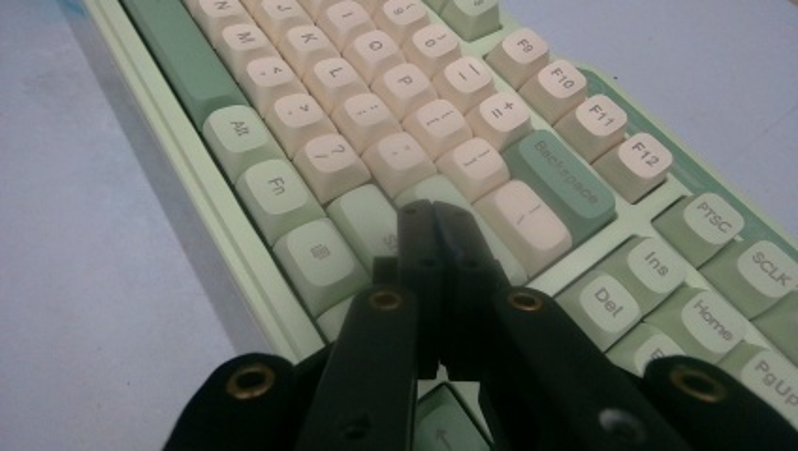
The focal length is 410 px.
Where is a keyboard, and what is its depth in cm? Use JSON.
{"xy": [335, 109], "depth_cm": 13.1}
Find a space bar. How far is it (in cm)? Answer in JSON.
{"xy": [198, 76], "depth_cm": 13.0}
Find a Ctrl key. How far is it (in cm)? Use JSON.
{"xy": [446, 431], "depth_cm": 8.4}
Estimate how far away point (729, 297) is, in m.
0.118
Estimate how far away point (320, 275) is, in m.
0.102
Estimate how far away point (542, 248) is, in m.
0.114
